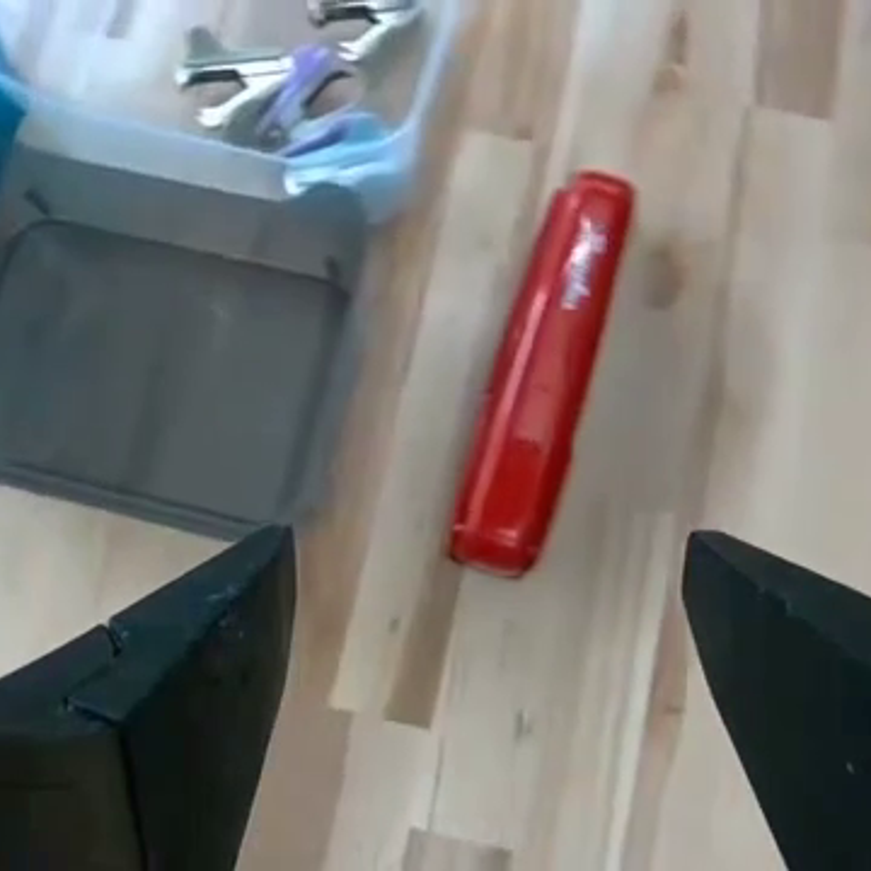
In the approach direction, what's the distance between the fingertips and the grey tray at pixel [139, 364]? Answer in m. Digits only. 0.259
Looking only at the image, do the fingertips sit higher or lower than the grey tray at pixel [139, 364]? lower
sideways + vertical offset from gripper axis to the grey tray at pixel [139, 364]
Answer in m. left by 0.143 / down by 0.035
